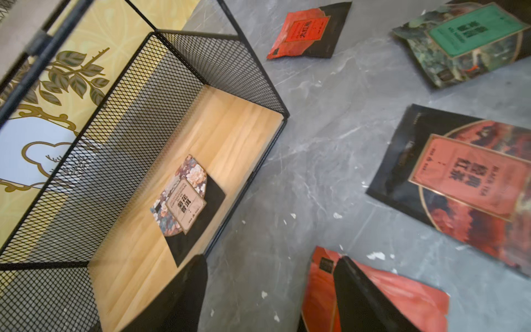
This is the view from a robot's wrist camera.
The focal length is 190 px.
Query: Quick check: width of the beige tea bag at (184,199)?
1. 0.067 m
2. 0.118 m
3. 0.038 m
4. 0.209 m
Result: 3.
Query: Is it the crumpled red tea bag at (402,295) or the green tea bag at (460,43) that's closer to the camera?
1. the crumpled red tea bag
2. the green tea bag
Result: 1.
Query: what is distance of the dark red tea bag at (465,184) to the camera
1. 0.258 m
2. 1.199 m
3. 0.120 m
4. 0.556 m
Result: 3.
